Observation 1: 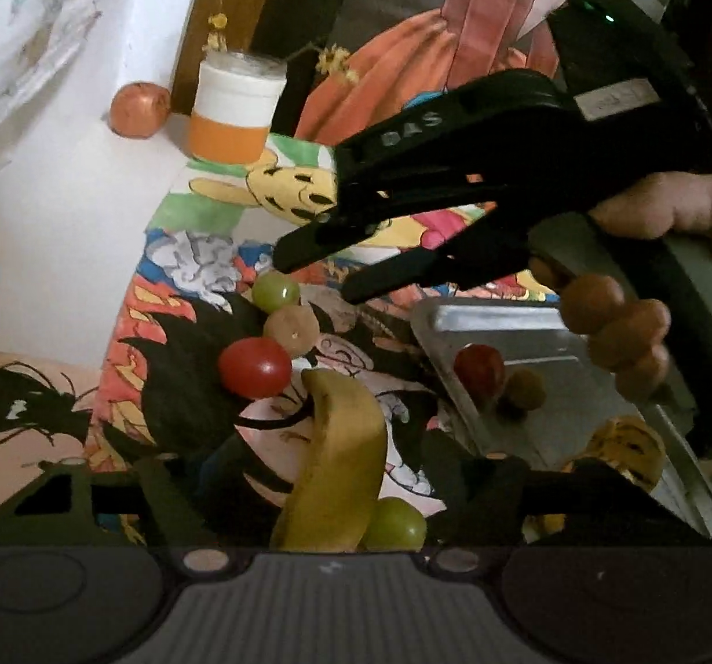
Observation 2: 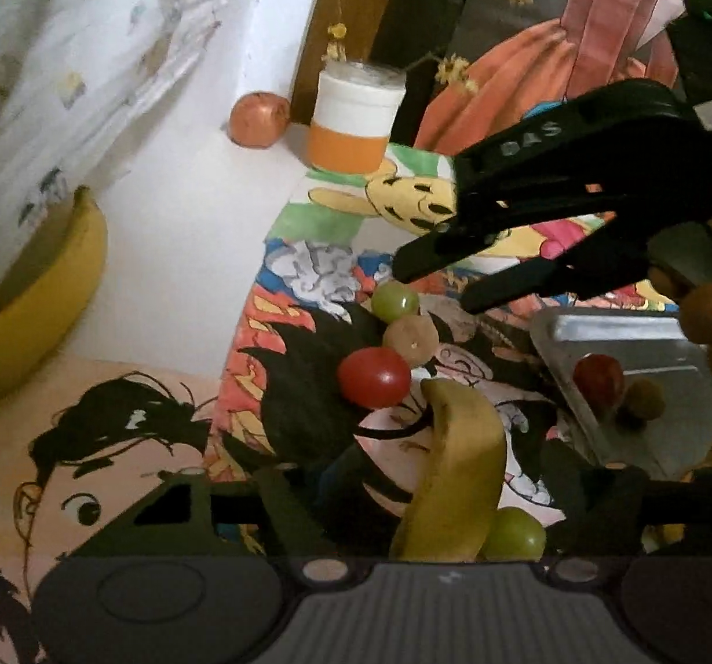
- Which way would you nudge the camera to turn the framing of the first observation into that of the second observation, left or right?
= left
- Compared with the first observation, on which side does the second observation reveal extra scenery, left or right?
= left
